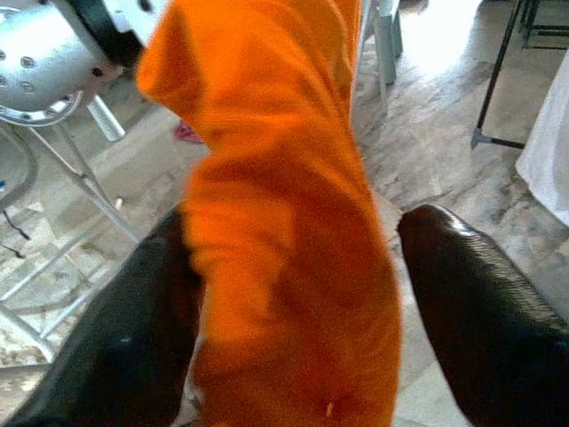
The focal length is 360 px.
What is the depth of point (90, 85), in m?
0.198
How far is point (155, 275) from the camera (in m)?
0.063
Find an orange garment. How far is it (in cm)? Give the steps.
Pixel: (315, 310)
Endpoints: (185, 225), (371, 200)
Apparent size = sqrt((371 - 185)^2 + (225 - 200)^2) = 188 px
Real size ≈ 4.2 cm
Distance from the camera = focal length * real size / apparent size = 360 * 4.2 / 188 = 8.0 cm
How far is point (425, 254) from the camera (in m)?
0.079
